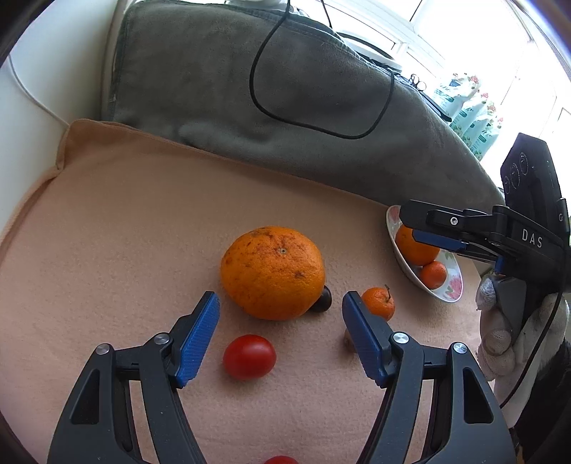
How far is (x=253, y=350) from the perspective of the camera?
0.12 meters

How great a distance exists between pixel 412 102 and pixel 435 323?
28.9cm

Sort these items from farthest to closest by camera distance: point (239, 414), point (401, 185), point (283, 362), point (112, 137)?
point (401, 185), point (112, 137), point (283, 362), point (239, 414)

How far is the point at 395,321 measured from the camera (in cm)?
20.2

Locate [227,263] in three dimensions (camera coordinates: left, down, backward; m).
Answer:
(0.036, 0.017, -0.141)

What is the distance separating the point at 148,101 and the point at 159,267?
0.21 meters

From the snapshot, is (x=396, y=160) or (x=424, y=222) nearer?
(x=424, y=222)

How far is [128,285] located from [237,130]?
20.1 cm

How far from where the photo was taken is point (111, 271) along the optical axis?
0.13m

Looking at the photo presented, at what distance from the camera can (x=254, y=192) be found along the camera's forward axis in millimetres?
243

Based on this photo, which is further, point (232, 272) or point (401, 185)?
point (401, 185)

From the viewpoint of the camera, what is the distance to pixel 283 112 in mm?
215

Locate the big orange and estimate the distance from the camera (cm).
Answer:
(273,272), 13.1 cm

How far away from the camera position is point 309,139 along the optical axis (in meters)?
0.24

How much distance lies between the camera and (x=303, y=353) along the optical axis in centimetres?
14.9

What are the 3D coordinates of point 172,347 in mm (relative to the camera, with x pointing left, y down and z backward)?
(41, 42, -68)

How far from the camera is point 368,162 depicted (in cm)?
25.1

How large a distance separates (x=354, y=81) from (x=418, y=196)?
221 mm

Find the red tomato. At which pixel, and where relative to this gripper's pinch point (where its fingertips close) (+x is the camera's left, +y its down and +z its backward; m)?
(249, 356), offset (0.018, 0.035, 0.017)
